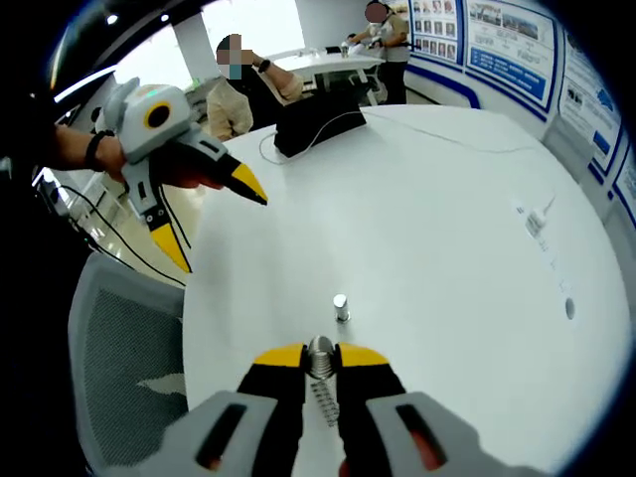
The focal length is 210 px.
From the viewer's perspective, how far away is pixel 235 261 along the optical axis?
11.03 inches

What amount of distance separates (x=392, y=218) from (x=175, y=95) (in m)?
0.298

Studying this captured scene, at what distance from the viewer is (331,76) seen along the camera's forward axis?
1768 millimetres

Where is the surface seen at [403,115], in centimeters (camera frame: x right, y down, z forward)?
(23.0, -36.5, 47.1)

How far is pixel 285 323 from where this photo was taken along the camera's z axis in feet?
0.733

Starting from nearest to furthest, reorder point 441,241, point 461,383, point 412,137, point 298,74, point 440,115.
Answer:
point 461,383, point 441,241, point 412,137, point 440,115, point 298,74

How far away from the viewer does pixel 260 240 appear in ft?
0.962

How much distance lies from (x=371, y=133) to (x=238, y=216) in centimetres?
34.1

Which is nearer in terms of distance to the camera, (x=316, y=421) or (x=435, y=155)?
(x=316, y=421)

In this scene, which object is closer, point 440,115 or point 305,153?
point 305,153

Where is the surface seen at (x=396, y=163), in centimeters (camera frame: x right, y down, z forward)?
(13.7, -15.3, 35.0)

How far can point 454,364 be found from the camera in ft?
0.549

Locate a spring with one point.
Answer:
(320,350)

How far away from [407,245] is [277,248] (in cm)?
17.4

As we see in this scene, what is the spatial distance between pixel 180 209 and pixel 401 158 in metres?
1.993

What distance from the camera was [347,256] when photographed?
0.853 ft

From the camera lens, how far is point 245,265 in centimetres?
27.4

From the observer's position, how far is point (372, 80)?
5.095 feet
